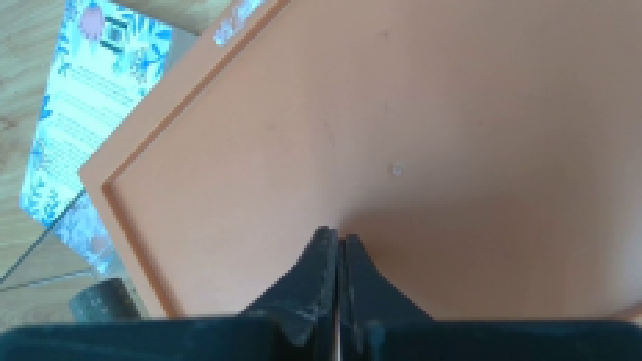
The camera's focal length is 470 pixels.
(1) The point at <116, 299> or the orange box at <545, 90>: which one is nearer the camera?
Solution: The orange box at <545, 90>, I think.
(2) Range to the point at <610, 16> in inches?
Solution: Roughly 4.6 inches.
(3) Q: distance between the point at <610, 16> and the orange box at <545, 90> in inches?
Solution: About 0.9 inches, straight-line.
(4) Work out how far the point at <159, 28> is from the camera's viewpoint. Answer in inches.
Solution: Looks like 13.5 inches.
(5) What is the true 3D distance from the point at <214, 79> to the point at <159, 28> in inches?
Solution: Looks like 7.9 inches.
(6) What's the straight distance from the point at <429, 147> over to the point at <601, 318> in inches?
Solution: That's roughly 2.6 inches.
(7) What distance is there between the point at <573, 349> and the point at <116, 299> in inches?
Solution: My estimate is 11.1 inches.
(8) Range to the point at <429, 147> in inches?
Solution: About 5.5 inches from the camera.
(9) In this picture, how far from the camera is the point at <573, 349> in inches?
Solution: Somewhere near 1.3 inches.
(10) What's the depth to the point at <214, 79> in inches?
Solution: Looks like 6.8 inches.
